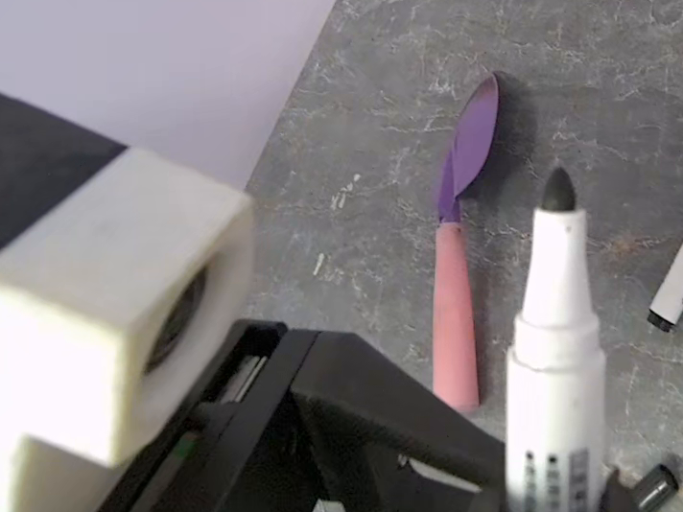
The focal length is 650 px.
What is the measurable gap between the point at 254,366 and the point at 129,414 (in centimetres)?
7.0

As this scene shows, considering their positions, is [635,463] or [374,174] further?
[374,174]

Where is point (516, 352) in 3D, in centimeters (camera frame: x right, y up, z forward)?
(2.2, -1.1, 7.9)

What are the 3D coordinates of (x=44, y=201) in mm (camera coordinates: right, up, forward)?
(-38, 8, 103)

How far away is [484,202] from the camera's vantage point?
0.405 metres

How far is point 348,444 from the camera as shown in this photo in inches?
6.04

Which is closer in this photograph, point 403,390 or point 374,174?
point 403,390

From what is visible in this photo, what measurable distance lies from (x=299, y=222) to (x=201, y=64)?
0.570 ft

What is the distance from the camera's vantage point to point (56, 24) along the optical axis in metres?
0.581

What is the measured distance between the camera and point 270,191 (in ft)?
2.042

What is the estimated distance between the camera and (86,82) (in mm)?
603

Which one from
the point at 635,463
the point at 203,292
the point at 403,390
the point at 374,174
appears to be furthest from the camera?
the point at 374,174

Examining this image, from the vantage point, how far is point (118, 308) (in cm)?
9.2

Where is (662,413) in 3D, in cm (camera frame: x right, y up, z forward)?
(14.7, -7.0, 28.1)

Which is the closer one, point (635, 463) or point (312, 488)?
point (312, 488)

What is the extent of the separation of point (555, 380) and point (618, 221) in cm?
27.7

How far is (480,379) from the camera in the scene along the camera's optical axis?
37.5 cm

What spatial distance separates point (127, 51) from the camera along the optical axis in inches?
23.85

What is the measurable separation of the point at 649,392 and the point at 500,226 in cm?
13.6

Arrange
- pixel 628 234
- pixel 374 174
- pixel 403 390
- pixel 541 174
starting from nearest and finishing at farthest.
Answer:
pixel 403 390, pixel 628 234, pixel 541 174, pixel 374 174

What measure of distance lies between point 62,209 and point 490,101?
0.338 meters

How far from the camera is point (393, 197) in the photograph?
480 millimetres

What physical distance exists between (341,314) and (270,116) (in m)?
0.255
